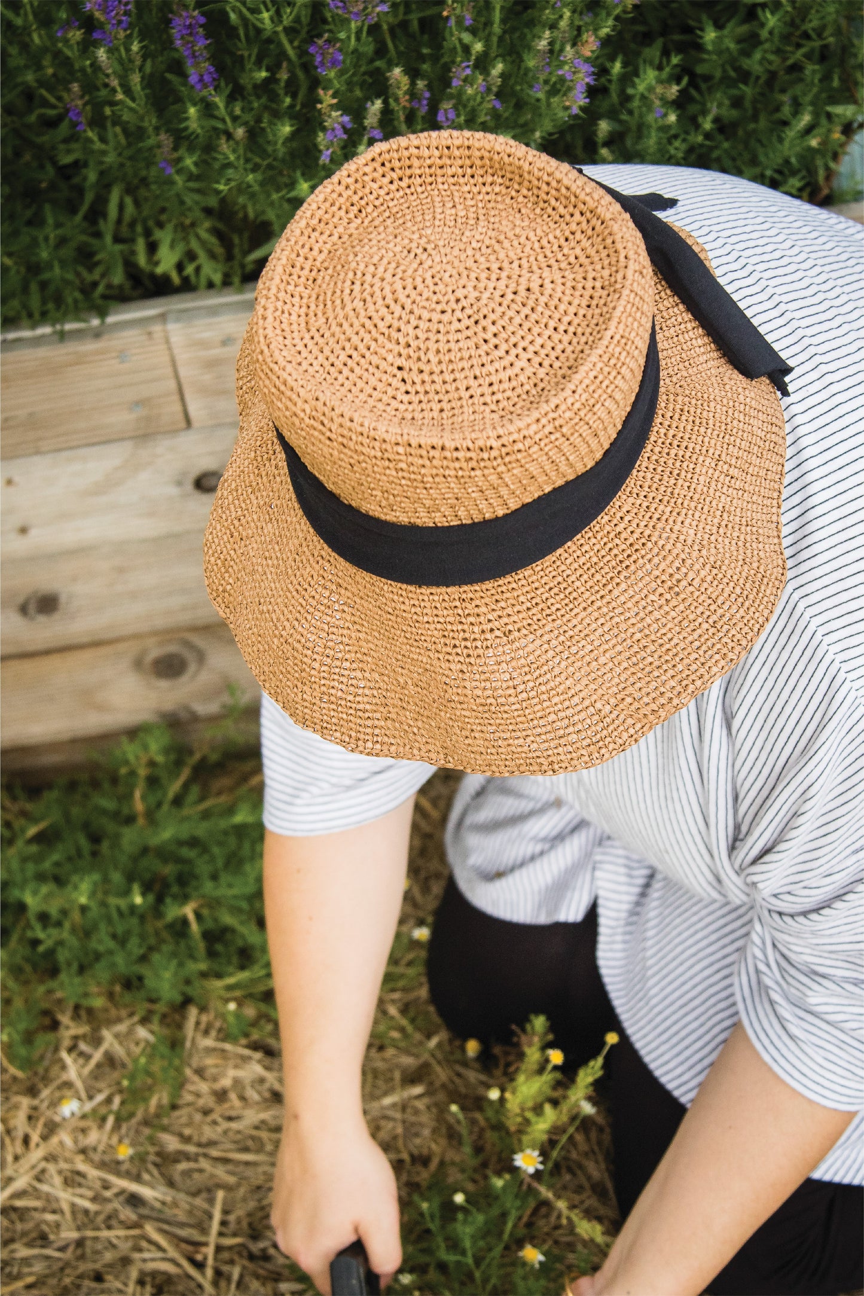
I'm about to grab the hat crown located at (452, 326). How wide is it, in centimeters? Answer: Around 19.7 centimeters
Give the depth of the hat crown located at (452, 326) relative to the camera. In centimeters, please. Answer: Around 69.1 centimeters
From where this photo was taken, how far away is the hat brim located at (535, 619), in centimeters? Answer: Around 73.8 centimeters
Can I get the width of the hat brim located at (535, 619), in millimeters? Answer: Around 306 millimeters
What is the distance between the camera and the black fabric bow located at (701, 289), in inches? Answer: Around 30.3 inches
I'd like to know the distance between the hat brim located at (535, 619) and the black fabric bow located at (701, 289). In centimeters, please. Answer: Around 21.3 centimeters
